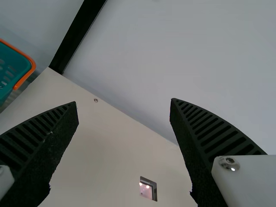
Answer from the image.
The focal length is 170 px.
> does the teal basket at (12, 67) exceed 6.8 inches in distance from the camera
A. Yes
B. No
A
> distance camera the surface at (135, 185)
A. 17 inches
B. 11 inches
A
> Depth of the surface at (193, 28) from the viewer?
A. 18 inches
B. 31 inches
A
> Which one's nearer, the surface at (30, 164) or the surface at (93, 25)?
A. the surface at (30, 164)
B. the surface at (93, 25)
A
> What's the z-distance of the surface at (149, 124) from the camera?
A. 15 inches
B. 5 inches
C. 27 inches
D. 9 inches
C
